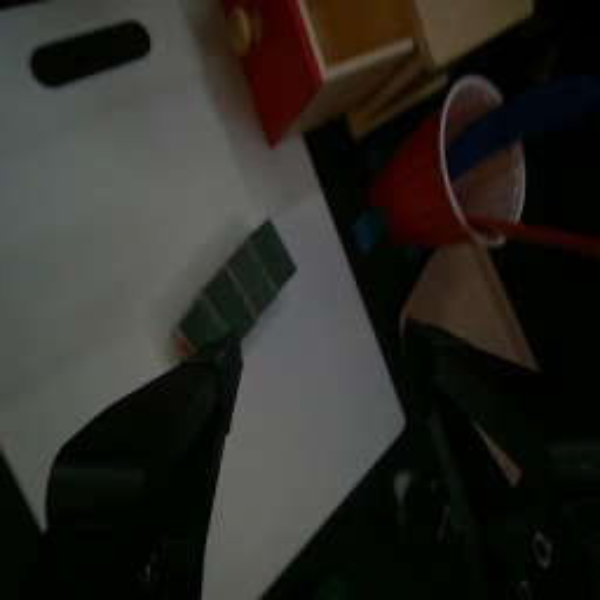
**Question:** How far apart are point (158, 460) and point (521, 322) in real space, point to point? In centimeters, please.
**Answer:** roughly 48 centimeters

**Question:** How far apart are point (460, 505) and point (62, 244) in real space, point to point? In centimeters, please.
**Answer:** roughly 25 centimeters

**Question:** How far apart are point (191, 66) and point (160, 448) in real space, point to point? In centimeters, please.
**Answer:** roughly 27 centimeters

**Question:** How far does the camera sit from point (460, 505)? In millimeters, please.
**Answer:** roughly 106 millimeters

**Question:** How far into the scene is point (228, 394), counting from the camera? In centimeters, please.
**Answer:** roughly 13 centimeters

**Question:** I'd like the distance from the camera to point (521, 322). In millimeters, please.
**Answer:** roughly 449 millimeters

